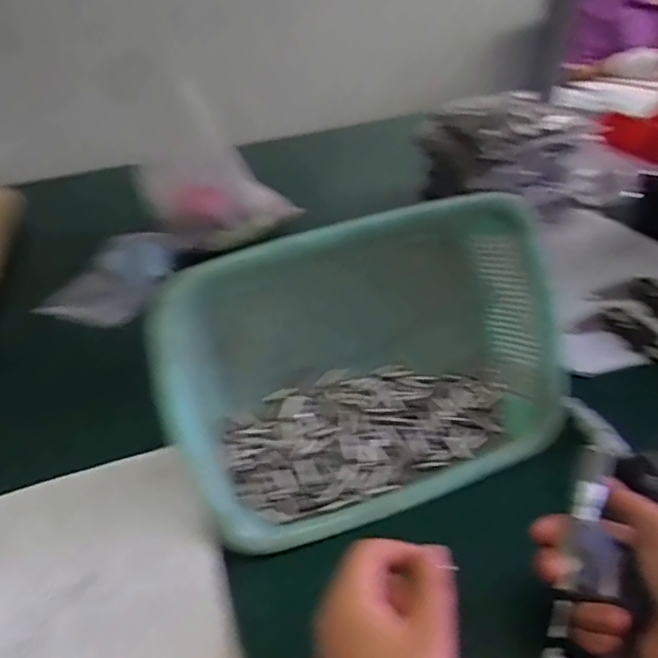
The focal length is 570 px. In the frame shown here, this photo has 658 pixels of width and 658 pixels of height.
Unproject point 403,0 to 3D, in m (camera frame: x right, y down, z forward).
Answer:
(0.129, -0.572, 0.986)

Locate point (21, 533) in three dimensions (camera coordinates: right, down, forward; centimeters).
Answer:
(-23.0, 15.3, 42.5)

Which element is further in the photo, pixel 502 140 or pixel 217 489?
pixel 502 140

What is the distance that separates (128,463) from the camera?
0.456 metres

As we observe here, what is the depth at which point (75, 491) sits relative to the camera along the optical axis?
1.460ft

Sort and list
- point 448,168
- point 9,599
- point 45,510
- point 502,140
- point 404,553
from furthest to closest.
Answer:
1. point 448,168
2. point 502,140
3. point 45,510
4. point 9,599
5. point 404,553

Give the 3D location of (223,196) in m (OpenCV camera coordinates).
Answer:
(-0.140, -0.176, 0.751)

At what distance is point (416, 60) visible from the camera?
1105 millimetres

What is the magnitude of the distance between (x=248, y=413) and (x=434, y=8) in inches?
30.95

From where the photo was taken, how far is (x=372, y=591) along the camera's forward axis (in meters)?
0.307

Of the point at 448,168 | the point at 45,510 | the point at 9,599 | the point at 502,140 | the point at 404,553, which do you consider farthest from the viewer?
the point at 448,168

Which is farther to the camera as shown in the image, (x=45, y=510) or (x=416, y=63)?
(x=416, y=63)

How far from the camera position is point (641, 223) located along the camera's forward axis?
0.751 meters

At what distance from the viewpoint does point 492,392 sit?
50.6cm

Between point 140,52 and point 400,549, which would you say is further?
point 140,52

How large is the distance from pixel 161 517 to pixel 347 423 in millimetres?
161

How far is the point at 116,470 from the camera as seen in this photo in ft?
1.487

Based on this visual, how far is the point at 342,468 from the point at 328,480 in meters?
0.015

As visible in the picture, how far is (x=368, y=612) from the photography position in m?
0.298

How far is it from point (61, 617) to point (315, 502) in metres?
0.190

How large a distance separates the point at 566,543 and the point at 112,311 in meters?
0.571

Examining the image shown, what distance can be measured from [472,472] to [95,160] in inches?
36.79

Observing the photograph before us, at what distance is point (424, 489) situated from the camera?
0.451 metres
